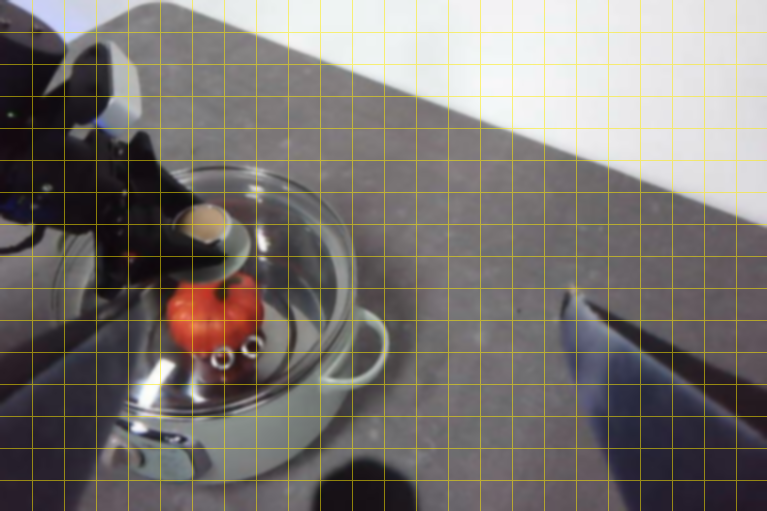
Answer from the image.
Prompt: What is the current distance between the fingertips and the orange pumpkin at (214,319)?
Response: 38.1 centimetres

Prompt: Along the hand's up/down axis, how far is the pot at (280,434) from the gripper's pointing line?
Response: Down: 25.9 centimetres

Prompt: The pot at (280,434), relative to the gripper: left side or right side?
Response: Left

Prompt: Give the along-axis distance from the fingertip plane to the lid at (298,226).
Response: 38.2 centimetres

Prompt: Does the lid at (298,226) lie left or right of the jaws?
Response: Left

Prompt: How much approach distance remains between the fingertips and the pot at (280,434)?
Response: 23.6 centimetres

